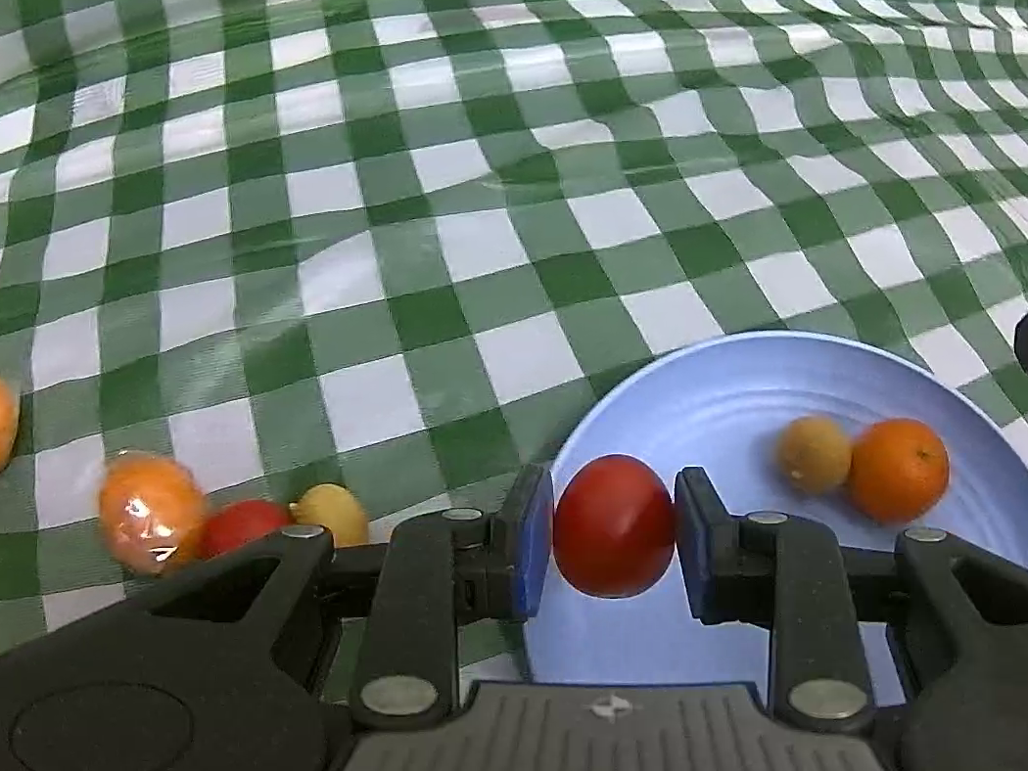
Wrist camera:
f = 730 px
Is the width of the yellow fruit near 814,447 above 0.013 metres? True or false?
True.
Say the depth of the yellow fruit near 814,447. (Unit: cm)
23.5
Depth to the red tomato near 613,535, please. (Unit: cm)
13.2
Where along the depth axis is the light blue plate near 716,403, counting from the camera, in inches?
10.0
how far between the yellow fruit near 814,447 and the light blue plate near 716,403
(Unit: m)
0.039
